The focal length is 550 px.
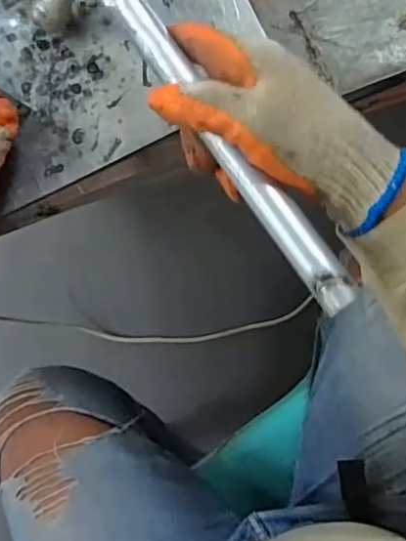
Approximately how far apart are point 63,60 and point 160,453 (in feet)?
1.38

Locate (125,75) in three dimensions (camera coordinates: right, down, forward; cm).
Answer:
(-5.7, -14.6, 40.2)

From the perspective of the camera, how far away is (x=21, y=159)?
416mm

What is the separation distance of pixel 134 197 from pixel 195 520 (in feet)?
2.18

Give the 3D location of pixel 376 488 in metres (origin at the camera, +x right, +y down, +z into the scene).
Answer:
(0.156, 0.192, 0.504)

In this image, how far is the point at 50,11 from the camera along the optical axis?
382 millimetres

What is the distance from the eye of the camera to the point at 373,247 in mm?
327

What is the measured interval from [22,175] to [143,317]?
73.7cm

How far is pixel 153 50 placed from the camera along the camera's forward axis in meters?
0.34

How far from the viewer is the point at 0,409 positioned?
63.7 centimetres

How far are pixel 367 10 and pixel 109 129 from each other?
0.21 meters

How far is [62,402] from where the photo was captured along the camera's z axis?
2.053 feet

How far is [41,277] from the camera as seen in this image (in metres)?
1.10

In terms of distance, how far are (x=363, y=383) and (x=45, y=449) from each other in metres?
0.33

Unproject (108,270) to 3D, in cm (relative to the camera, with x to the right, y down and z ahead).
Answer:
(-18.5, -0.5, 112.6)

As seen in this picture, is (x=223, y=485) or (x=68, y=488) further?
(x=223, y=485)

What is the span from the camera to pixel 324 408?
587 mm

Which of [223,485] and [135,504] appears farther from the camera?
[223,485]

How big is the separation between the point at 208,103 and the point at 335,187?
0.285 feet

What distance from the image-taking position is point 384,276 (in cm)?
33.3
